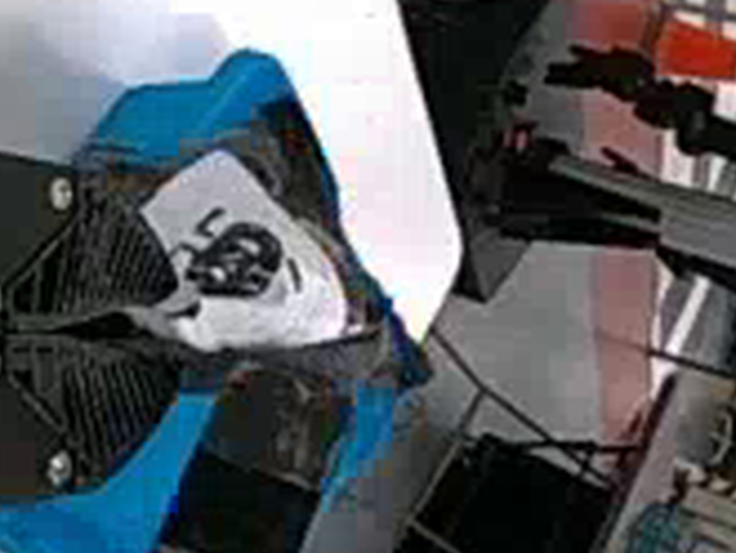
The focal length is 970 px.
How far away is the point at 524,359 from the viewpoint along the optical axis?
3988mm

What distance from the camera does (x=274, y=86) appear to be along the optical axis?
0.46 metres

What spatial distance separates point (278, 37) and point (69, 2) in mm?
153

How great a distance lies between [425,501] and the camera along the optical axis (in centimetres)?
307.6

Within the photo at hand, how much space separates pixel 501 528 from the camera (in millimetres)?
2892

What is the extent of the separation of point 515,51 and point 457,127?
20.5 centimetres

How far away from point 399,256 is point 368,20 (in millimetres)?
206

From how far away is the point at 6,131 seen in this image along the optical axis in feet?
1.43

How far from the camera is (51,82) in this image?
447mm

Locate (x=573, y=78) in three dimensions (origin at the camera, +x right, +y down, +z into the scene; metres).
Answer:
(0.430, -0.412, 1.995)

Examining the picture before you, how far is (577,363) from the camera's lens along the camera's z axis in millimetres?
4686

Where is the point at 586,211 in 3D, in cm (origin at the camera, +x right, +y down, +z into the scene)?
(45.6, -13.4, 197.8)

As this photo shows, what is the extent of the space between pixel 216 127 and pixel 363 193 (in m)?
0.29

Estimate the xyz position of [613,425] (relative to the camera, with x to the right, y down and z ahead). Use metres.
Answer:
(1.522, 0.925, 5.808)

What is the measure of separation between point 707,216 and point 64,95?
1.66 m

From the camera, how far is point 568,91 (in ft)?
7.15

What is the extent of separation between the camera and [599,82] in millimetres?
1952
